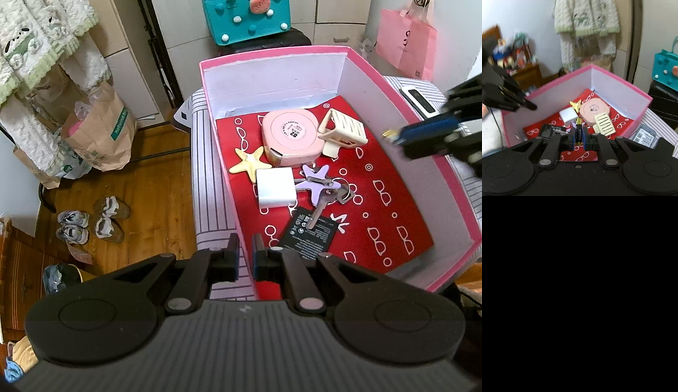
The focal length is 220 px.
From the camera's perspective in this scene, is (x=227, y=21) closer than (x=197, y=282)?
No

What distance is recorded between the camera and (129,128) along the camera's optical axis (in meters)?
0.945

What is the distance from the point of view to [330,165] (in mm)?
261

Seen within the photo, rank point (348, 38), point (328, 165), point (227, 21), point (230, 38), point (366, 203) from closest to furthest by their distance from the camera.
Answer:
point (366, 203), point (328, 165), point (227, 21), point (230, 38), point (348, 38)

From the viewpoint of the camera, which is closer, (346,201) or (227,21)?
(346,201)

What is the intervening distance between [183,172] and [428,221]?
1024 millimetres

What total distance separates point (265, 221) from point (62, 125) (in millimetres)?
1336

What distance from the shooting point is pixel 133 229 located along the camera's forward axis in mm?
964

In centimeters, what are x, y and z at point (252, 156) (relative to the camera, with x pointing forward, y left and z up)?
(26.8, -1.0, 3.6)

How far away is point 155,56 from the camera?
3.274 feet

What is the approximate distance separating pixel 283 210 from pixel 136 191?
100.0cm

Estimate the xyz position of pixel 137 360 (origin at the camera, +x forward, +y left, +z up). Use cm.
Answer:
(3.6, 2.5, -4.0)

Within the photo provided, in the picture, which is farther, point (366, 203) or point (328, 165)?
point (328, 165)

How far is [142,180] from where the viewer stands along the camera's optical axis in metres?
1.081

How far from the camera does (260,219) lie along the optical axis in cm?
24.2

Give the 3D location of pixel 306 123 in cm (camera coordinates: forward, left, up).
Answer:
(26.1, -7.6, 7.8)

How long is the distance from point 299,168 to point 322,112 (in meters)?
0.106

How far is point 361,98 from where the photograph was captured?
0.258 m

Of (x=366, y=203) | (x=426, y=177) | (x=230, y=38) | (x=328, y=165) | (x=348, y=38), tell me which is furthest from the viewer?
(x=348, y=38)

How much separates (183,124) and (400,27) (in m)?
0.990

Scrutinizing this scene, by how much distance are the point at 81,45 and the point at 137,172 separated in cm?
72.4

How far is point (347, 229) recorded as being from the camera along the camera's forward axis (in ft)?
0.722

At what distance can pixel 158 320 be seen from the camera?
5.1 centimetres
